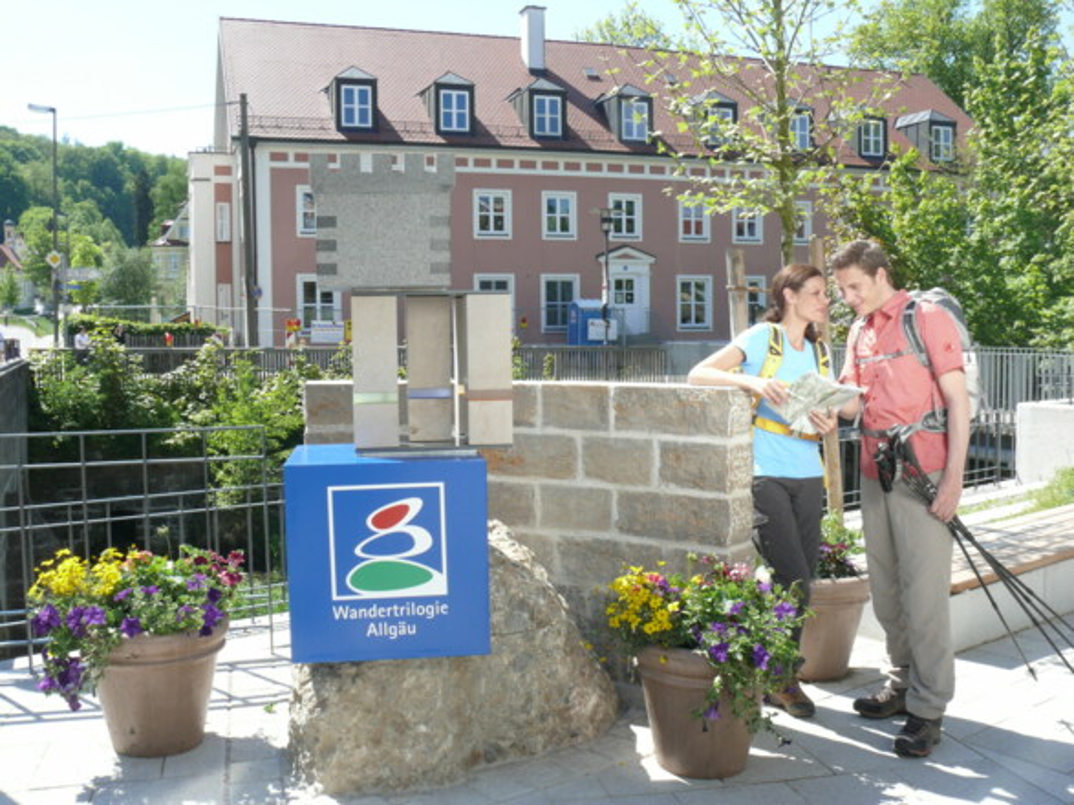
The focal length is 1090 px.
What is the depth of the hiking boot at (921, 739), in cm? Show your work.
Edges: (895, 738), (941, 737)
Real span: about 16.0 cm
Apparent span = sqrt((941 - 895)^2 + (738 - 737)^2) = 46 px
Depth = focal length * real span / apparent span = 1090 * 16.0 / 46 = 379.1 cm
